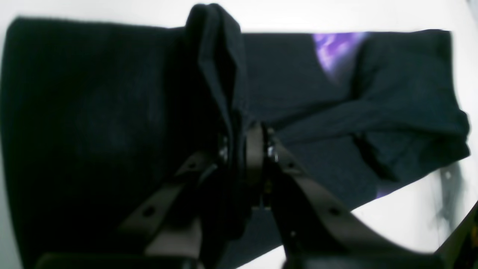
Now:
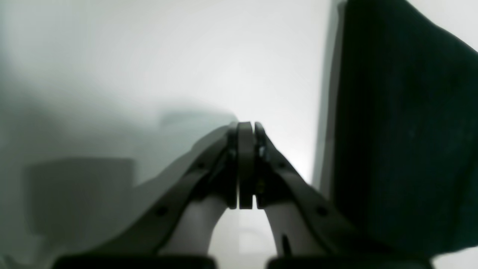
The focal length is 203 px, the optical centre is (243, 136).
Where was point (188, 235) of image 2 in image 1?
on the gripper
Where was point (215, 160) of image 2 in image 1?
on the gripper
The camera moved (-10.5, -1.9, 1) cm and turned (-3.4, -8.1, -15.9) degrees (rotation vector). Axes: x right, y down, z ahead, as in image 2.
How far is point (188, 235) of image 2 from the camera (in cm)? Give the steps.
In image 1: it moves with the camera, so can't triangulate
Estimated depth ~ 6.4 cm
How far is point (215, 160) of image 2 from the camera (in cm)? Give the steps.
In image 1: it moves with the camera, so can't triangulate
Estimated depth ~ 8.4 cm
